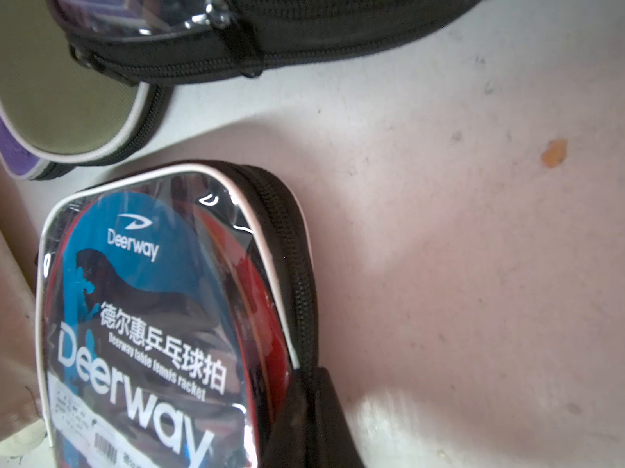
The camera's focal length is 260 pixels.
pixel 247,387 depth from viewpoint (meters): 0.09
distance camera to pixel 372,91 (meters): 0.10
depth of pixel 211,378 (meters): 0.09
